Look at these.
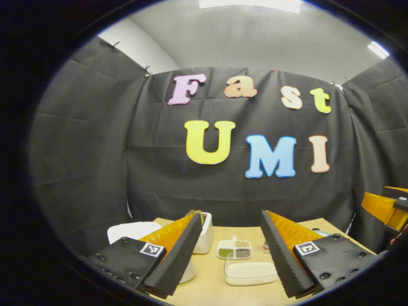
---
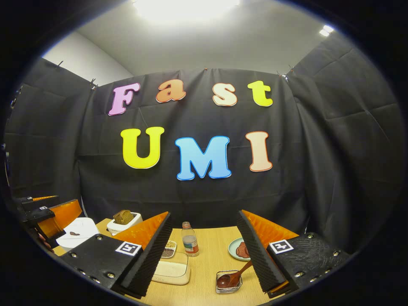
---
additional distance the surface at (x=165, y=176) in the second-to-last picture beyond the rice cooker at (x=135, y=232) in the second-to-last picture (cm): 52.3
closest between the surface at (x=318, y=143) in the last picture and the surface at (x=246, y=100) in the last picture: surface at (x=318, y=143) in the last picture
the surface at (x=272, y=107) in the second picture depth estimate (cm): 95.0
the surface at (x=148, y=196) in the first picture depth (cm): 96.4
